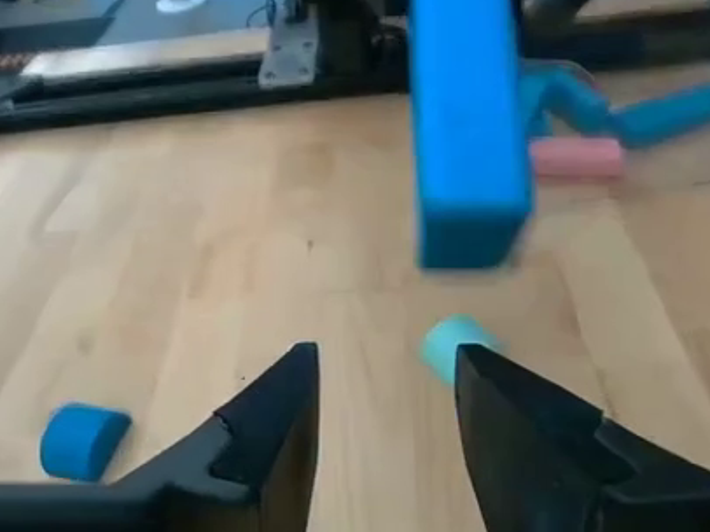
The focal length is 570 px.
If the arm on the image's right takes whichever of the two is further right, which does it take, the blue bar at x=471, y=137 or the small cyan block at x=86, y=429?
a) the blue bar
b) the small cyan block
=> a) the blue bar
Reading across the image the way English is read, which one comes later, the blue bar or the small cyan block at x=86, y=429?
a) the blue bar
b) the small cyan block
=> a) the blue bar
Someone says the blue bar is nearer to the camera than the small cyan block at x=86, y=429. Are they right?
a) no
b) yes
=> b) yes
